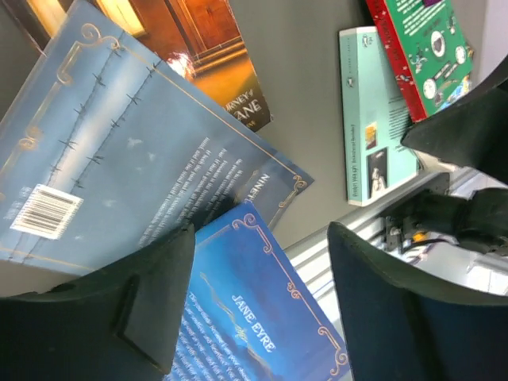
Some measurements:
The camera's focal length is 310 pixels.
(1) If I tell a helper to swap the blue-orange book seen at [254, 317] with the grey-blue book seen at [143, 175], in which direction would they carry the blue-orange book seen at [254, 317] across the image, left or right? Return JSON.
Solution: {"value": "left"}
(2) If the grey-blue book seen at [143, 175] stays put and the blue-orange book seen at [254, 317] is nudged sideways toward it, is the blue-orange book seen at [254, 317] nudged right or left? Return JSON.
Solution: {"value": "left"}
